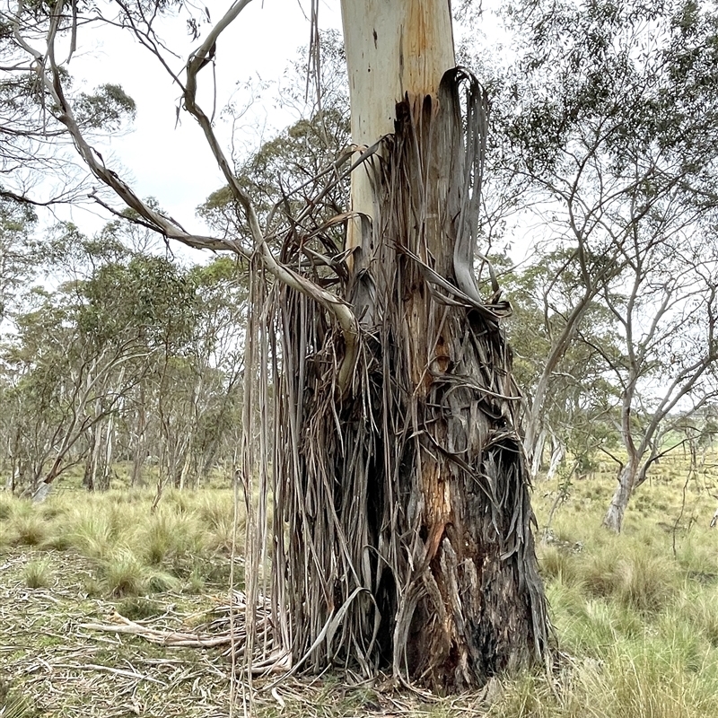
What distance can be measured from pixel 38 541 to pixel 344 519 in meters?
4.01

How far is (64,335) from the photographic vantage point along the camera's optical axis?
15008mm

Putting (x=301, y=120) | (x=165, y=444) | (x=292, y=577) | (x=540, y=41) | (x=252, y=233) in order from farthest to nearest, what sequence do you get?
1. (x=165, y=444)
2. (x=301, y=120)
3. (x=540, y=41)
4. (x=292, y=577)
5. (x=252, y=233)

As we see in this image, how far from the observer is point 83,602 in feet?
11.4

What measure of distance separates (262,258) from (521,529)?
155 centimetres

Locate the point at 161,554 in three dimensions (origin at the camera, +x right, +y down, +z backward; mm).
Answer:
(-1553, 1532, -4648)

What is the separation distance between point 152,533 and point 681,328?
415 inches

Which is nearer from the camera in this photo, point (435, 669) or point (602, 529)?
point (435, 669)

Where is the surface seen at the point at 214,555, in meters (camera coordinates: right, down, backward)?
(-1.23, 1.67, -5.03)

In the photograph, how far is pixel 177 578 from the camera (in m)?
4.20

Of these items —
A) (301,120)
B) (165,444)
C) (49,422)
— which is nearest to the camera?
(301,120)

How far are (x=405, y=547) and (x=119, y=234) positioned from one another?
500 inches

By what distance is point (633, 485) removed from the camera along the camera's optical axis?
32.9ft

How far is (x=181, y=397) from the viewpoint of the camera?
56.1ft

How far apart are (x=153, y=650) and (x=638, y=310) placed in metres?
11.1

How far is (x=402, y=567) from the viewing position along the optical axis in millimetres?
2410

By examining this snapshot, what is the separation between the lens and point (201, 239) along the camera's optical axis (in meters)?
2.22

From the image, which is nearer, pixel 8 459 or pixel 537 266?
pixel 537 266

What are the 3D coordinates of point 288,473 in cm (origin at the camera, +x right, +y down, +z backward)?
(-31, 51, -264)

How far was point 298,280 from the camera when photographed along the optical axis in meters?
2.15

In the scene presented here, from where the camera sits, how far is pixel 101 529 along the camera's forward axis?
513 cm

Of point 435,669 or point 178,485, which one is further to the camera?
point 178,485

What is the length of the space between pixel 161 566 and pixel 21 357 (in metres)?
14.6
